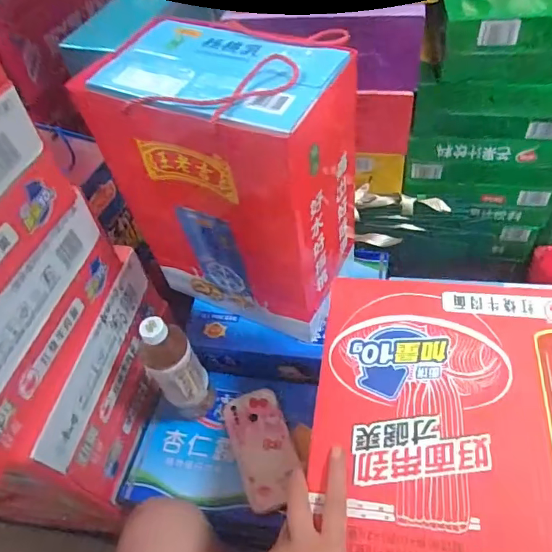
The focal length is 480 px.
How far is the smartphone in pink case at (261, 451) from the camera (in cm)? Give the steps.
Opposite edges: (246, 393), (280, 508)
Actual span ≈ 17.0 cm
Span in pixels = √((280 - 246)² + (508 - 393)²) = 120 px
Depth = focal length × actual span / span in pixels = 480 × 17.0 / 120 = 68.0 cm
